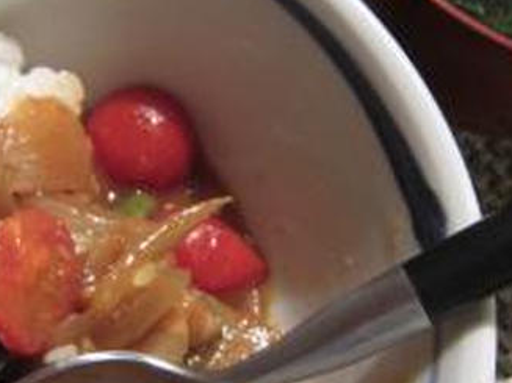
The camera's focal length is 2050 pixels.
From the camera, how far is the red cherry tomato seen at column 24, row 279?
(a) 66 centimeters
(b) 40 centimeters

(b)

